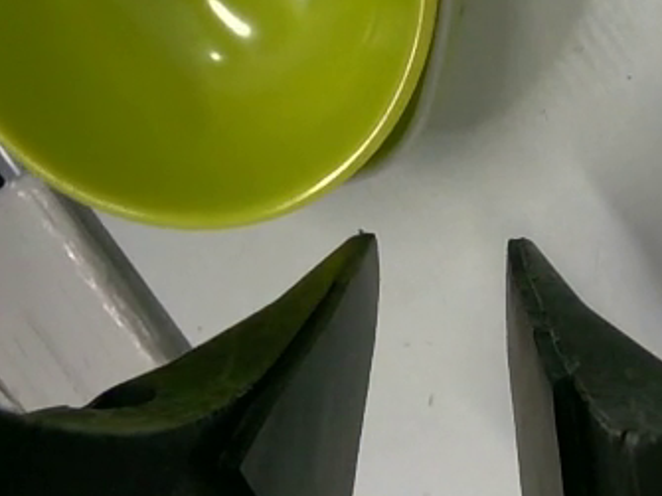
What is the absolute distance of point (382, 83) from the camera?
161 millimetres

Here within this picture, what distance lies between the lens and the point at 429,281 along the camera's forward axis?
0.793 feet

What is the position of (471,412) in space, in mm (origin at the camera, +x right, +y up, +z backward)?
(45, -52, -252)

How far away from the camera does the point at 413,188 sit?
233mm

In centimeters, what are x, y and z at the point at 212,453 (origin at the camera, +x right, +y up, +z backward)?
(-0.9, -1.6, -6.6)

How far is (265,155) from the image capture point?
18.6 centimetres

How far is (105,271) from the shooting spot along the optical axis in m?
0.312

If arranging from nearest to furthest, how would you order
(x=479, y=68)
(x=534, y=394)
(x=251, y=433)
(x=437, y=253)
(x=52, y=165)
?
1. (x=251, y=433)
2. (x=534, y=394)
3. (x=52, y=165)
4. (x=479, y=68)
5. (x=437, y=253)

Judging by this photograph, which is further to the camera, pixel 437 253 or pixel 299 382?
pixel 437 253

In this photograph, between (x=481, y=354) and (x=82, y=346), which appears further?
(x=82, y=346)

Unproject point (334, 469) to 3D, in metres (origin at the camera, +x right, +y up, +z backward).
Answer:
(0.001, -0.032, -0.118)

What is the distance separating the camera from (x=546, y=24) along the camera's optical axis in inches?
7.62

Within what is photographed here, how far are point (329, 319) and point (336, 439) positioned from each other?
0.021m

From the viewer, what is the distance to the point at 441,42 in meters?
0.193

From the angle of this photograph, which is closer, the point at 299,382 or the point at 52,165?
the point at 299,382

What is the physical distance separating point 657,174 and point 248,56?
0.112 m

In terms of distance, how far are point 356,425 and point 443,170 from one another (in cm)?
10.6

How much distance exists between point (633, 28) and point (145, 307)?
0.209m

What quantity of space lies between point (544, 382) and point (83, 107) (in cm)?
14.4

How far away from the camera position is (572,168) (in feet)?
0.670

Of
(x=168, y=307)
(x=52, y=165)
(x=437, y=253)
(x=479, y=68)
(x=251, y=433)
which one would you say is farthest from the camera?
(x=168, y=307)

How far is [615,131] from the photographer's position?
194 millimetres
